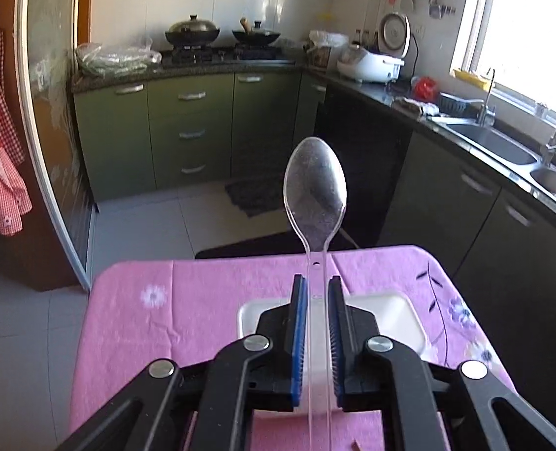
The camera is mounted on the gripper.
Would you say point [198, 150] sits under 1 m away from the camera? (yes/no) No
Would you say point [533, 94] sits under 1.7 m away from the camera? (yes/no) Yes
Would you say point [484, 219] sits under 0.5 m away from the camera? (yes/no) No
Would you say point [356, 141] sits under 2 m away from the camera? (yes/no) Yes
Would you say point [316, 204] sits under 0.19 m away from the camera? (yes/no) Yes
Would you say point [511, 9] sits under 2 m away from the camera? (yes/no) Yes
